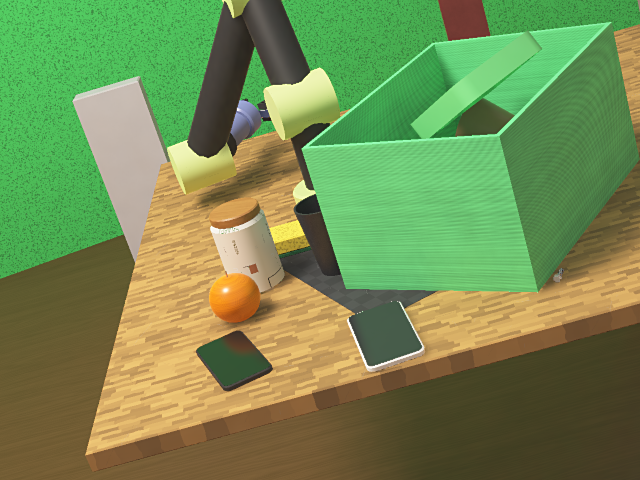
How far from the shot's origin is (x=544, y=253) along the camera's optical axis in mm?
1606

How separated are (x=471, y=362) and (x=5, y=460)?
204.7 centimetres

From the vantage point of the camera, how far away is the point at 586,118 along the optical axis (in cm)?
171.8

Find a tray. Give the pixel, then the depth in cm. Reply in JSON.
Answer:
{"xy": [476, 85], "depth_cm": 167.6}

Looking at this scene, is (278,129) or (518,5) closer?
(278,129)

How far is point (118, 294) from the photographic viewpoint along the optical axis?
405.1 centimetres

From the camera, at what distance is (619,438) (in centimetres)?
256.1

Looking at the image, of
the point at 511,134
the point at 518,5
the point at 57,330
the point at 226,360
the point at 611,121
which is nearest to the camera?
the point at 511,134

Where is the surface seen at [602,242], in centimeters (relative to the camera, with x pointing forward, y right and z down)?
(166.6, 38.0, 0.3)

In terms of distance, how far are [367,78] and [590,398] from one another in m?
2.116

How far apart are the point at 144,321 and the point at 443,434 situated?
109.1cm

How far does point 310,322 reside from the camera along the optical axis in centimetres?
170.3

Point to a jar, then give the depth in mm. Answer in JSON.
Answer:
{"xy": [246, 242], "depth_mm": 1795}

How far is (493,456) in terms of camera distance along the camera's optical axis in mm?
2632

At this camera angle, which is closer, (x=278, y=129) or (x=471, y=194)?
(x=471, y=194)

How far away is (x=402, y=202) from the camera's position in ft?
5.364

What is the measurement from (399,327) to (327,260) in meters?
0.243

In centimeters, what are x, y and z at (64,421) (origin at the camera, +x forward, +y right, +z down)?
(335.0, -69.2, 49.2)

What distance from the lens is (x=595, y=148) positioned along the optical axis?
5.716ft
